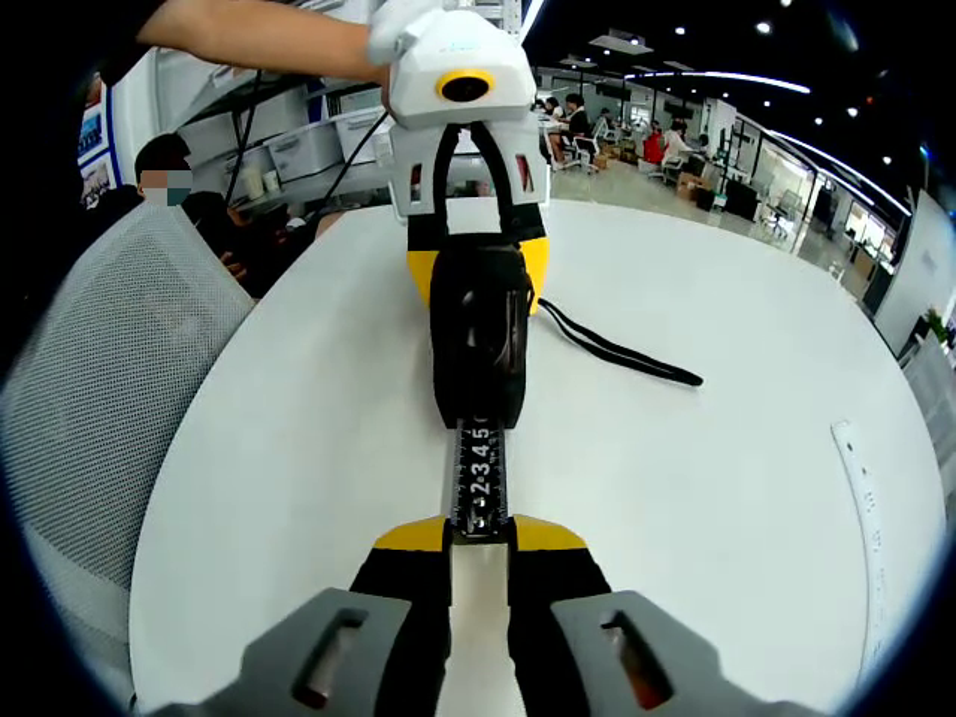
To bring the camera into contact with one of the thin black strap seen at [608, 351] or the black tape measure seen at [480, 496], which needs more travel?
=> the thin black strap
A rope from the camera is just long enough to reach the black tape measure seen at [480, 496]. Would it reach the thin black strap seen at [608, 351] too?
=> no
